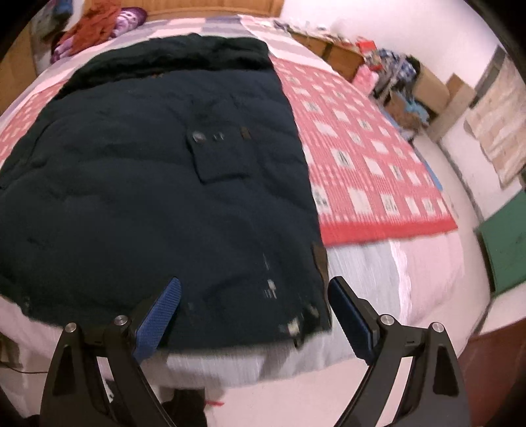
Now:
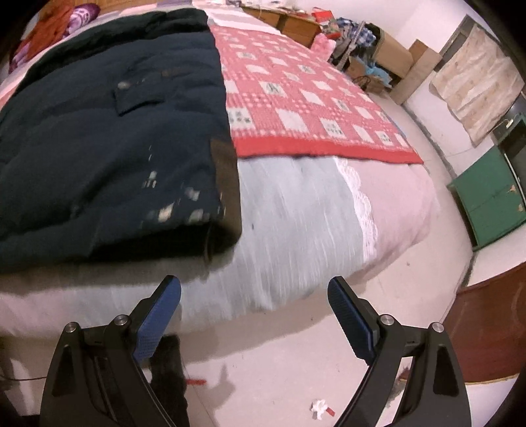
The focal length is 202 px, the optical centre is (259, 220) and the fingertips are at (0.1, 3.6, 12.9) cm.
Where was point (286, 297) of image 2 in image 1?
[334, 361]
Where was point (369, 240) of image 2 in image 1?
[404, 314]
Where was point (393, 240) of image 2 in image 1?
[421, 311]
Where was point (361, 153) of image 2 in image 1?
[410, 231]
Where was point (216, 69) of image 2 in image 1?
[296, 137]
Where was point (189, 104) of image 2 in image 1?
[280, 188]
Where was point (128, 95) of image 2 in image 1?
[209, 155]
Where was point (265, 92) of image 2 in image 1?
[337, 164]
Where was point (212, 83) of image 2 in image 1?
[297, 159]
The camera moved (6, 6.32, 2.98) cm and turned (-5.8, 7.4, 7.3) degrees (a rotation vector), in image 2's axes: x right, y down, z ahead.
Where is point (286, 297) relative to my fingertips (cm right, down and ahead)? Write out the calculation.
In image 1: (334, 361)
Lens distortion: too large to triangulate
Depth ≈ 18.2 cm
Right of the camera ≈ 2.6 cm
Down from the camera ≈ 7.3 cm
From the fingertips = (right, down, depth) − fingertips = (2.6, 7.3, 18.2) − (0.1, 3.6, 12.9) = (2.5, 3.7, 5.3) cm
Between the fingers? no
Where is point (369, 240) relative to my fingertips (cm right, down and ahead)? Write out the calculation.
In image 1: (404, 314)
Lens distortion: too large to triangulate
Depth ≈ 21.9 cm
Right of the camera ≈ 13.4 cm
Down from the camera ≈ 2.4 cm
From the fingertips = (right, down, depth) − fingertips = (13.4, 2.4, 21.9) − (0.1, 3.6, 12.9) = (13.3, -1.2, 9.0) cm
Between the fingers? no
